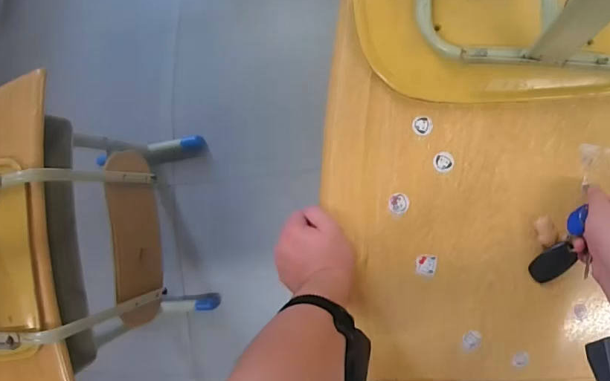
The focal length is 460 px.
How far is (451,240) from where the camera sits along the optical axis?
20.34 inches

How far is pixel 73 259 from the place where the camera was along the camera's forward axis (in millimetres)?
823

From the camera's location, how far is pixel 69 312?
84.0cm

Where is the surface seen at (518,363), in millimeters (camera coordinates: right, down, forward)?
(261, 216, 495)

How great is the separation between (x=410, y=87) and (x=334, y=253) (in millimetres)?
209

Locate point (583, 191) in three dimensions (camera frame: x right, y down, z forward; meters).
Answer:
(0.332, -0.007, 0.481)

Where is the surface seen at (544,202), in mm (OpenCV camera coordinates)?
(283, 10, 495)

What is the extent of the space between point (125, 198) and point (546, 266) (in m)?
0.77

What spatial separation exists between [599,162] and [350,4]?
36.5 centimetres

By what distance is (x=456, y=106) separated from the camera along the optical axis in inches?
20.24

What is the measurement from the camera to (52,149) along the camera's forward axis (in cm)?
84.1

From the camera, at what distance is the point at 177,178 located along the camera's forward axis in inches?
56.89

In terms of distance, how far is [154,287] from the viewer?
3.055 ft

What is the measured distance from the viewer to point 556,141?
49.6 centimetres

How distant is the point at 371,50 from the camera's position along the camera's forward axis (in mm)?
521
